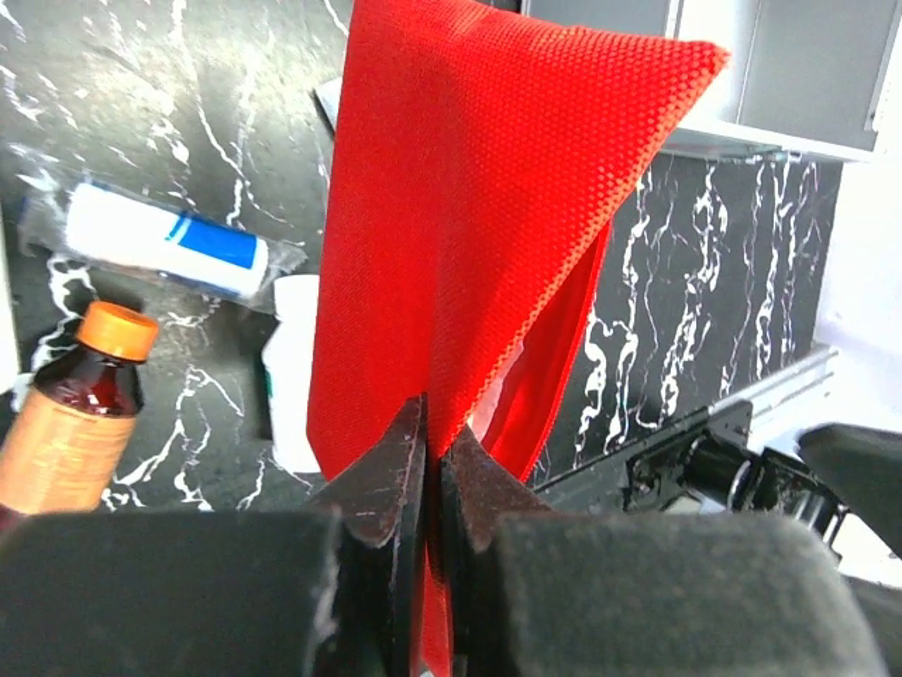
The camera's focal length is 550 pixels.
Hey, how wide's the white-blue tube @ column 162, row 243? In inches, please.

Best guess: 1.0 in.

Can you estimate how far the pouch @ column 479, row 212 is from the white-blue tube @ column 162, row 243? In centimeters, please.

Around 18.6 cm.

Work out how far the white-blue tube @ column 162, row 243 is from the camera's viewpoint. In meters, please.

I'd estimate 0.233 m.

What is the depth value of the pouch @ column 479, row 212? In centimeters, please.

It's roughly 9.7 cm from the lens.

